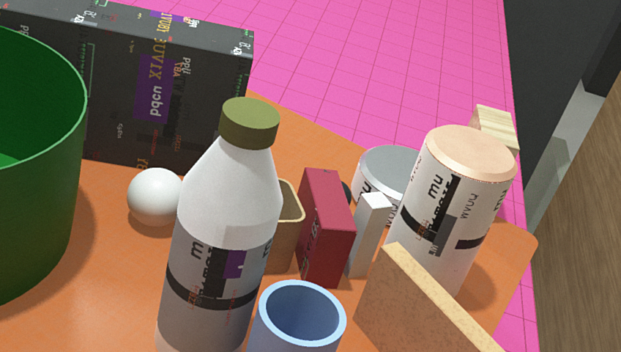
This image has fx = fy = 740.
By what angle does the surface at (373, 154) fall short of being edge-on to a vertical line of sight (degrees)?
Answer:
89
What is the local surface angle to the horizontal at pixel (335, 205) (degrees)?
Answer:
0
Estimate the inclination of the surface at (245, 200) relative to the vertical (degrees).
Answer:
24
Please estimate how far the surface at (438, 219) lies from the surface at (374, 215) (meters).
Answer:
0.045
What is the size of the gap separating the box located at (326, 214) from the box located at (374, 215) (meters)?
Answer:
0.005
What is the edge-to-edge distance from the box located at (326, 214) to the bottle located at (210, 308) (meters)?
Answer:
0.065
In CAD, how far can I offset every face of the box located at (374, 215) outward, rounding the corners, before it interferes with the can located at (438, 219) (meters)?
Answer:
0.010
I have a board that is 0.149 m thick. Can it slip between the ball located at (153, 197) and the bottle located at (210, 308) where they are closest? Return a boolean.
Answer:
False
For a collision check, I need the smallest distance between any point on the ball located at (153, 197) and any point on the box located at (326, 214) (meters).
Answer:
0.084
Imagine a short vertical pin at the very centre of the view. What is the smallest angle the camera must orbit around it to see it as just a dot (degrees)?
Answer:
57
